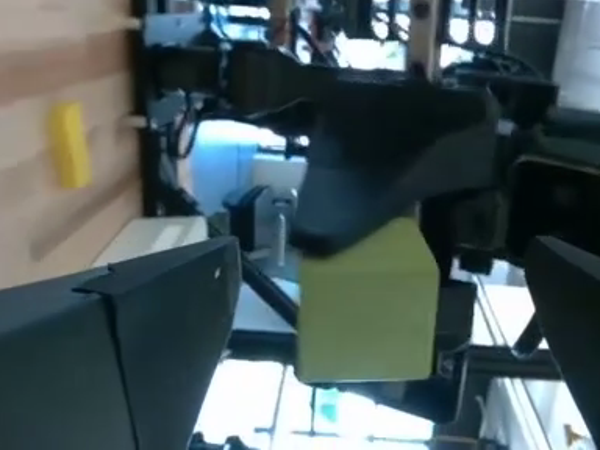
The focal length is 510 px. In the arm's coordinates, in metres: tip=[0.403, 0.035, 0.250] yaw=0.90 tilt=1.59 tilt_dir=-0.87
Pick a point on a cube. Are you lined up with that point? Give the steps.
Cube: at (367, 302)
Going straight down, the gripper lands at: (387, 262)
Offset right in the image ~ -0.009 m
Offset up in the image ~ 0.003 m
Image right, in the arm's axes = (cos(yaw), sin(yaw)) = (cos(0.90), sin(0.90)) = (0.622, 0.783)
Image up, in the arm's axes = (-sin(yaw), cos(yaw)) = (-0.783, 0.622)
Move = offset right * image right + offset up * image up = -0.009 * (0.622, 0.783) + 0.003 * (-0.783, 0.622) = (-0.008, -0.005) m
Target = tip + move = (0.403, 0.035) + (-0.008, -0.005) = (0.395, 0.030) m
Length of the move = sqrt((-0.008)**2 + (-0.005)**2) = 0.009 m
Lined up (within 0.02 m)? 0.009 < 0.02, so yes
